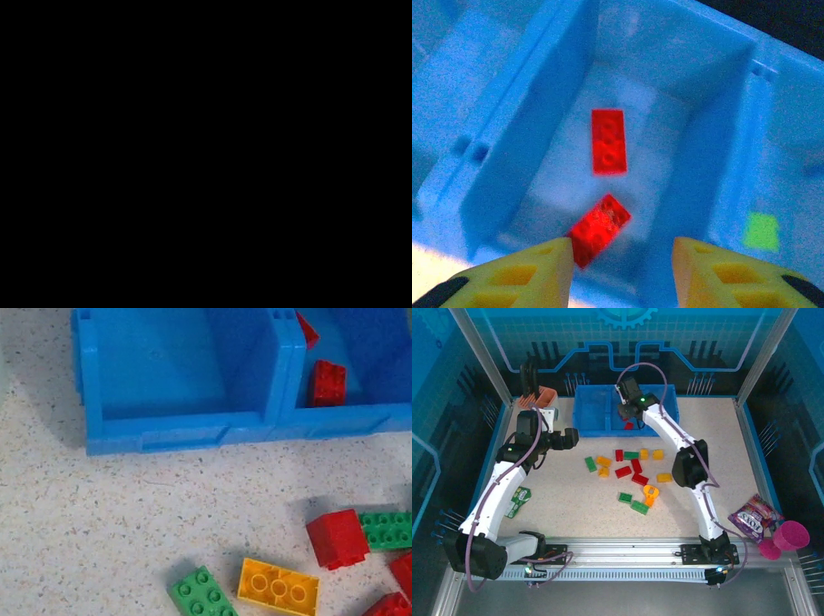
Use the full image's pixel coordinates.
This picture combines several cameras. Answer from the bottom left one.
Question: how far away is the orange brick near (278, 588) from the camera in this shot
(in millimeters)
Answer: 339 mm

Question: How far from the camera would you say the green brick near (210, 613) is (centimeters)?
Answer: 31.6 cm

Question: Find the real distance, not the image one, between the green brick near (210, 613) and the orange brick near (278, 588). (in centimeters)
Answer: 6.0 cm

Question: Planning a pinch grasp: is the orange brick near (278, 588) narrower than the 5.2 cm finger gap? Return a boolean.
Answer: True

